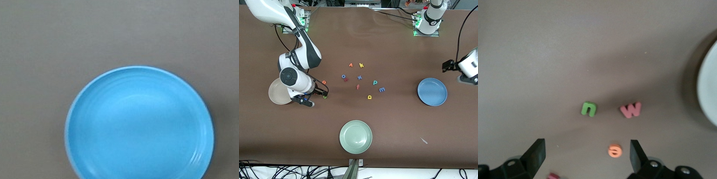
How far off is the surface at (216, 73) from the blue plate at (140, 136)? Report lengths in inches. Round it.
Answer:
~5 inches
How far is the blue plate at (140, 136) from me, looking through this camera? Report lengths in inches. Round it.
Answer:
~18 inches
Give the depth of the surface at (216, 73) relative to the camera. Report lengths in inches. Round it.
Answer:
~18 inches
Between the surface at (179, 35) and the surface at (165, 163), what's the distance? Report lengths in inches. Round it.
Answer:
~7 inches
